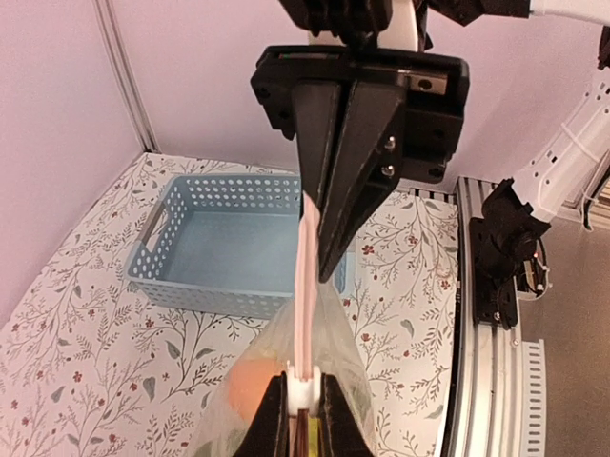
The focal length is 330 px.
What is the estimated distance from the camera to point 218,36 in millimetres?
520

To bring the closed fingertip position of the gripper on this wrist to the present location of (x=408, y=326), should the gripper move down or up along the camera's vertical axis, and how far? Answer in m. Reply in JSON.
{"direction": "down", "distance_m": 0.082}

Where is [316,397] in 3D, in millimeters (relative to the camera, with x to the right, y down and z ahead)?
(4, 48, 82)

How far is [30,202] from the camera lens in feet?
1.515

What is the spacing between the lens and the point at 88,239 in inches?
21.03

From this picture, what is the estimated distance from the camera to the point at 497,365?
1.131ft

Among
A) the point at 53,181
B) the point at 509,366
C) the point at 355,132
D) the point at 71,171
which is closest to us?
the point at 355,132

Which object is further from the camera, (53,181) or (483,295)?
(53,181)

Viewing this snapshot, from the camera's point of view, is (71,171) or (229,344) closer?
(229,344)

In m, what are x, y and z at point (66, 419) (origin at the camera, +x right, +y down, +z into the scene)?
(-0.324, 0.268, 0.309)

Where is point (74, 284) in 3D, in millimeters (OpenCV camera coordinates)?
(-394, 104, 464)

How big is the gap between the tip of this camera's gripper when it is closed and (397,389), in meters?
0.310

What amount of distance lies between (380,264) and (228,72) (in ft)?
1.473

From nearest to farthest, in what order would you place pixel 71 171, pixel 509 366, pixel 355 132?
pixel 355 132
pixel 509 366
pixel 71 171

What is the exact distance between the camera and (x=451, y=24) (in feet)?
1.328

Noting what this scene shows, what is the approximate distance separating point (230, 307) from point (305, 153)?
0.316 m

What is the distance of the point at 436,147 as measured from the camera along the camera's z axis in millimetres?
151

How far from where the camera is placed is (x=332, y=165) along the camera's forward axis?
0.401 feet

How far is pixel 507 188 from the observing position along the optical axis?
1.143 ft

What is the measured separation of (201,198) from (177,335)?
237 millimetres

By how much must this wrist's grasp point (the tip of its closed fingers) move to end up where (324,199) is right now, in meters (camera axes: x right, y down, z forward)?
(0.008, -0.061, 0.027)

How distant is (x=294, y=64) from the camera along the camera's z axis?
0.136 metres

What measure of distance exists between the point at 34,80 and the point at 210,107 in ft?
1.213

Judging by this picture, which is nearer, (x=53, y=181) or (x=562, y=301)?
(x=562, y=301)

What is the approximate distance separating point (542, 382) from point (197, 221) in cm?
59.2

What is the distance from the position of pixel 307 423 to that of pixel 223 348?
347mm

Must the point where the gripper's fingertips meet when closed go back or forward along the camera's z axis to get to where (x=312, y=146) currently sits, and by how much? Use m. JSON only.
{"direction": "forward", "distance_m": 0.030}
